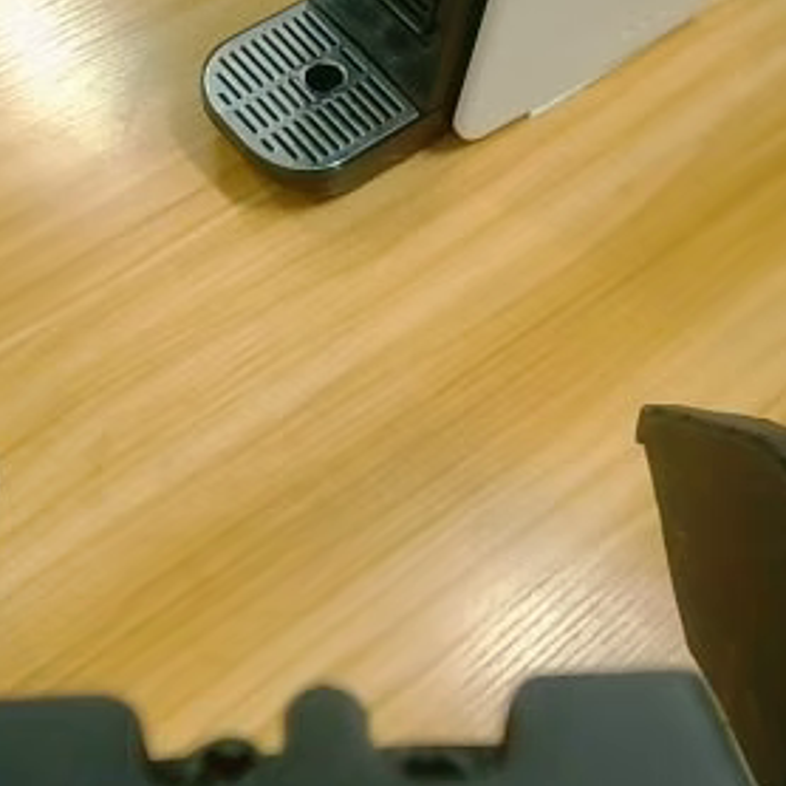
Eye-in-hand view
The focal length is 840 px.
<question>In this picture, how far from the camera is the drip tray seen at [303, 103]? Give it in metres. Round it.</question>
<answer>Estimated at 0.37 m.</answer>
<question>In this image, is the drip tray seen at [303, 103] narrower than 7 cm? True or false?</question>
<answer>false</answer>
